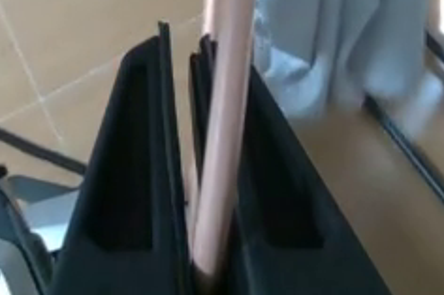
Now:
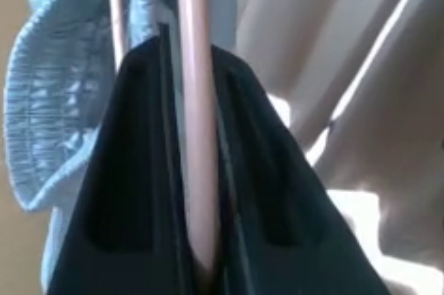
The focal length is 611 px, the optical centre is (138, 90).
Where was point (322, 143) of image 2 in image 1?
out of view
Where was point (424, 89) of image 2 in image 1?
out of view
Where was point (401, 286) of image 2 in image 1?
out of view
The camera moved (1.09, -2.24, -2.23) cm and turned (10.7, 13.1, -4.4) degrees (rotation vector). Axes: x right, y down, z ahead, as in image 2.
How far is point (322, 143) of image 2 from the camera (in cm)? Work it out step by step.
Match in image 1: out of view, so can't triangulate
Estimated depth ≈ 120.6 cm
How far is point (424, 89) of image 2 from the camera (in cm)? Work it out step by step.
Match in image 1: out of view, so can't triangulate
Estimated depth ≈ 91.9 cm
